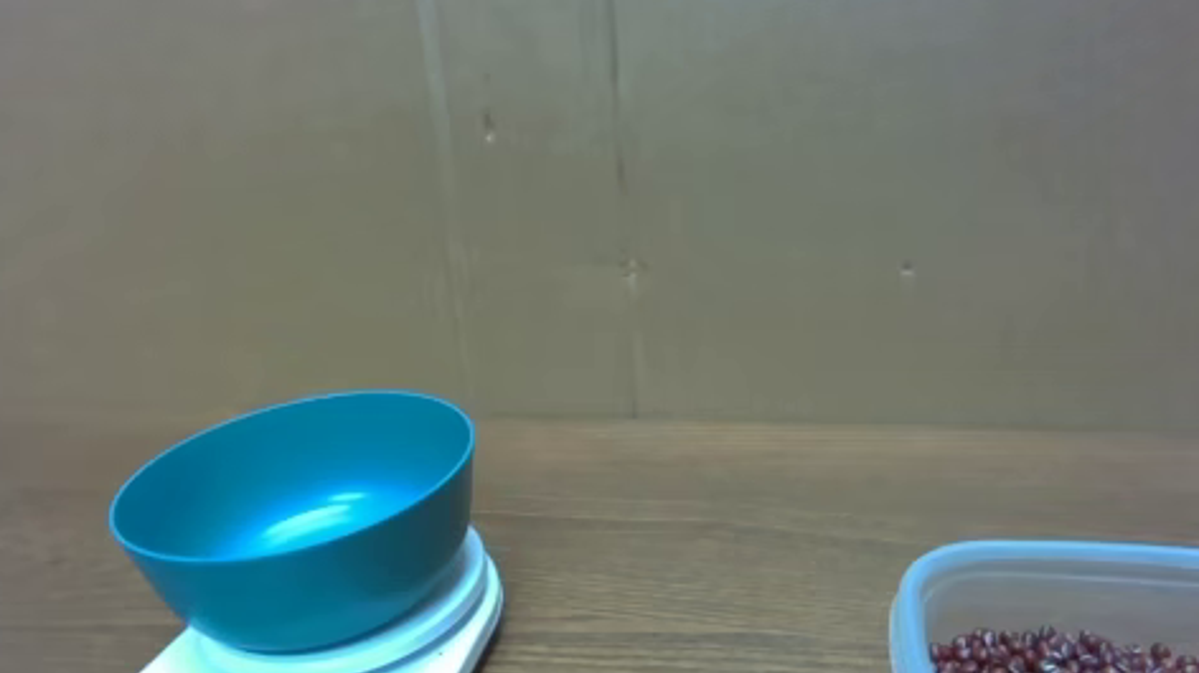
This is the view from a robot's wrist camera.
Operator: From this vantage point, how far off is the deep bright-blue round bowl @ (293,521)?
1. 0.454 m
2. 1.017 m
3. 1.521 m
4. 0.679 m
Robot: 1.
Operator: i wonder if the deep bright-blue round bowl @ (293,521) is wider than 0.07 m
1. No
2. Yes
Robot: 2.
